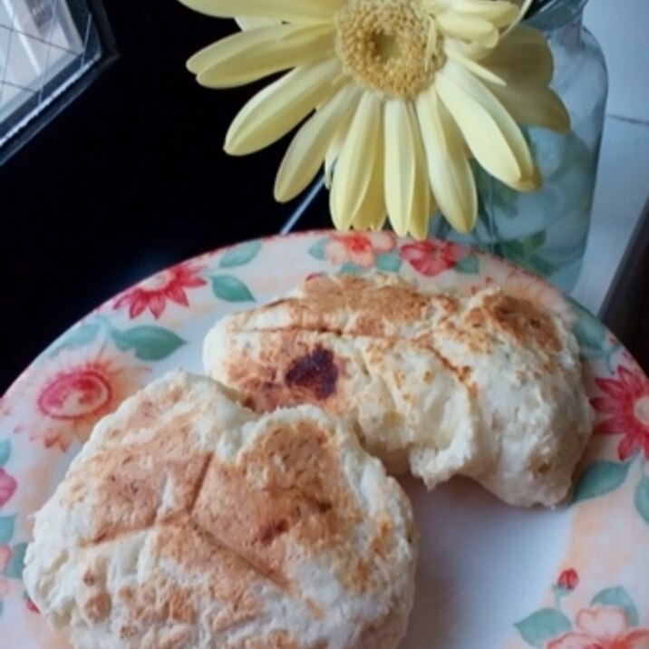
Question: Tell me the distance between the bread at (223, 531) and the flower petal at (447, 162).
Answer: Roughly 11.2 cm in a straight line.

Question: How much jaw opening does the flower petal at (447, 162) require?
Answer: Close to 1.0 cm.

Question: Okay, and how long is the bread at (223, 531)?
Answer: I'd say 9.4 cm.

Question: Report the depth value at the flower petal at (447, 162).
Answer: About 43.7 cm from the camera.

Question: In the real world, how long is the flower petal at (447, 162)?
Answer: My estimate is 3.8 cm.

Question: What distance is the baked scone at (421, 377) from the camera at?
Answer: Approximately 43.7 cm.

